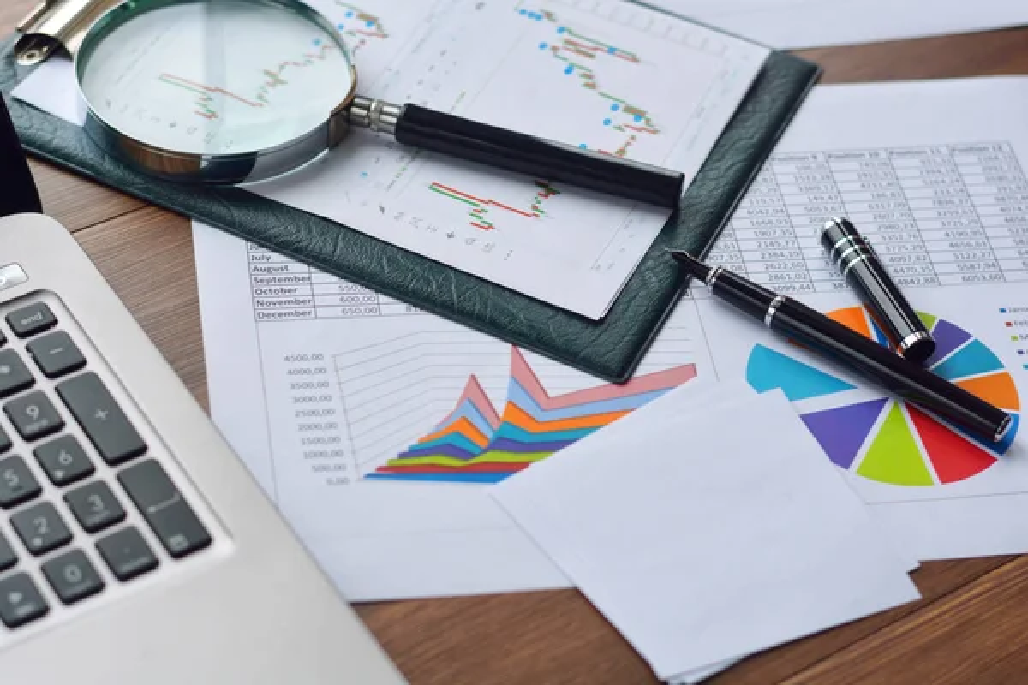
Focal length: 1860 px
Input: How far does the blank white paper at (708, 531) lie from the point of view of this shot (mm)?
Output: 555
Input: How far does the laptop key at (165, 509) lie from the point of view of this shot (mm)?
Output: 507
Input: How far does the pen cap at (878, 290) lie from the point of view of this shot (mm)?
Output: 615
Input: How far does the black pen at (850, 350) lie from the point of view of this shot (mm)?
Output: 596
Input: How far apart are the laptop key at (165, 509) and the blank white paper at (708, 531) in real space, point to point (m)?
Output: 0.161
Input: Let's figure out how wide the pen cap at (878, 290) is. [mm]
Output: 12
